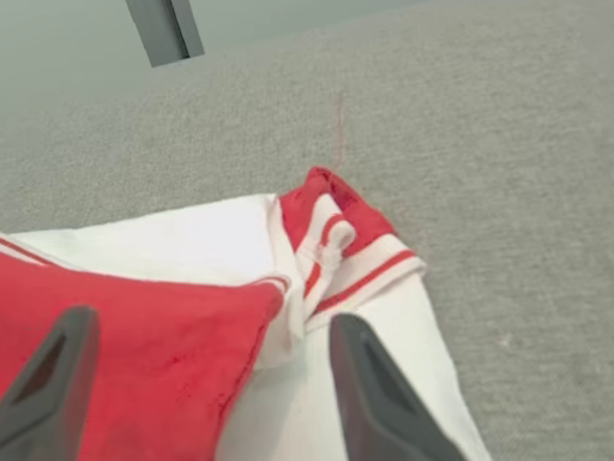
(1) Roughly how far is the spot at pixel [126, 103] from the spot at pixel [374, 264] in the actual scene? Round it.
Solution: 0.21 metres
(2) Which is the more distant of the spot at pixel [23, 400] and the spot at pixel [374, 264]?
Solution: the spot at pixel [374, 264]
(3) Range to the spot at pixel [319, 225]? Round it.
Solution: 0.17 metres
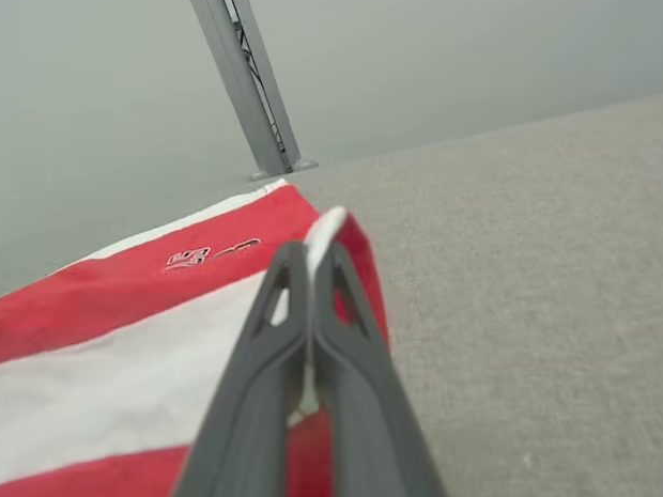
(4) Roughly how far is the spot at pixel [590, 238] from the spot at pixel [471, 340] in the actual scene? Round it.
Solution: 0.08 metres
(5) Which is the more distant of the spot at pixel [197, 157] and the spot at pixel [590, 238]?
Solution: the spot at pixel [197, 157]
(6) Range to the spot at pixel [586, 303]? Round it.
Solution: 0.22 metres
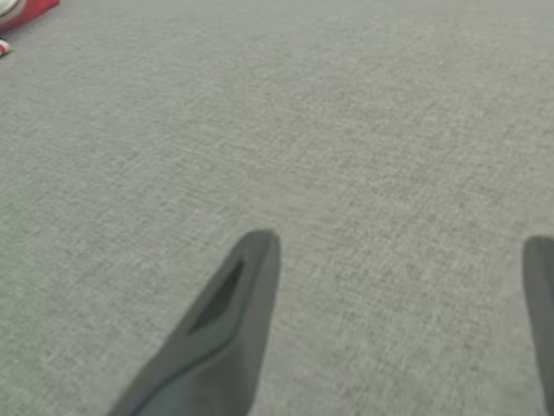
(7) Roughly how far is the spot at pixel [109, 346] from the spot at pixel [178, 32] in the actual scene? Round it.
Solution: 0.22 metres
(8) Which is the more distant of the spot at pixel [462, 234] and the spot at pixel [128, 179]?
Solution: the spot at pixel [128, 179]
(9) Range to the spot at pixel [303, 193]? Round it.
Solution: 0.19 metres
